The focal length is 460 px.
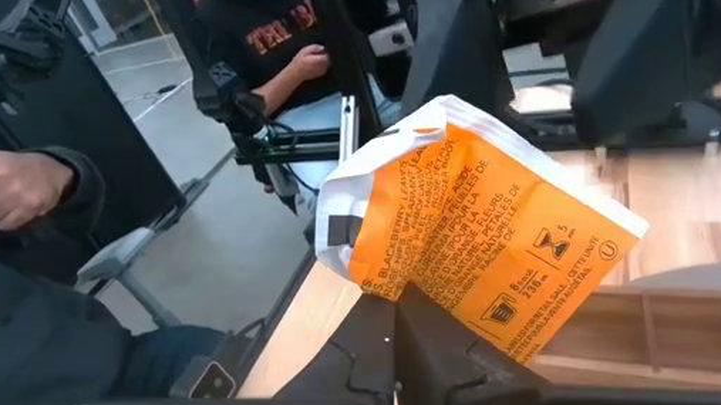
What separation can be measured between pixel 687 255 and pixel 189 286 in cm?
190.9

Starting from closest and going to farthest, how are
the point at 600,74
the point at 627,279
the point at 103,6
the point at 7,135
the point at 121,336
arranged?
1. the point at 600,74
2. the point at 627,279
3. the point at 121,336
4. the point at 7,135
5. the point at 103,6

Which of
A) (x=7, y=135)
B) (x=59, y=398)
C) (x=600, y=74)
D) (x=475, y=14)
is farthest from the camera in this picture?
(x=7, y=135)

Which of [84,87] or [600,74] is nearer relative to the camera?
[600,74]

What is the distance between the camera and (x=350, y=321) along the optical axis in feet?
0.265

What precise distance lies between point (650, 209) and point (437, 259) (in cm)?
46.0

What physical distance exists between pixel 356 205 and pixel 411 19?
0.353ft

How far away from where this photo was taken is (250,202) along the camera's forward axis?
2.443 m

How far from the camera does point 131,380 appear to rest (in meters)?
0.729

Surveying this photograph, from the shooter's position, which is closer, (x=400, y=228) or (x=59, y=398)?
(x=400, y=228)

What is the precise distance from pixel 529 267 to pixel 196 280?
206.6 centimetres

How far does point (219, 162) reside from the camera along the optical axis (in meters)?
2.898

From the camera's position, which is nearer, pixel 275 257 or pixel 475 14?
pixel 475 14

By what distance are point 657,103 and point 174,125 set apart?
12.923 feet

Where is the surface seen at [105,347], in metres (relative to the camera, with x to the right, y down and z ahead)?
(-0.422, 0.240, 0.736)

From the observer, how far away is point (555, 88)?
0.729 m

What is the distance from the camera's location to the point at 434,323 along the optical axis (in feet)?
0.266

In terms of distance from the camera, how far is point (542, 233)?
0.362 ft

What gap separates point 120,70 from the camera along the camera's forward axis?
504.4 centimetres

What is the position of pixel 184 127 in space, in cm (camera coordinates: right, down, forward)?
(-137.7, -58.5, 358.0)

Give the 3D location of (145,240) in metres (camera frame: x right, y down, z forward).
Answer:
(-0.438, 0.078, 0.921)

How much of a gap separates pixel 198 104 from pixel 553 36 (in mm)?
696

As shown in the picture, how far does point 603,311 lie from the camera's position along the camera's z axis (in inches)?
14.57
